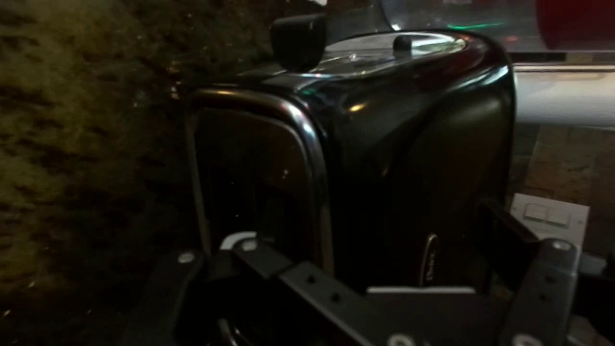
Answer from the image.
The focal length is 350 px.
Say which is nearer to the lens: the point at (536,305) or the point at (317,215). -> The point at (536,305).
Locate a glossy toaster and estimate the distance from the camera (m). -> (417,158), 0.18 m
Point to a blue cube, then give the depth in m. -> Not in view.
quick q: the point at (149,65) under 0.15 m from the cam? -> No.
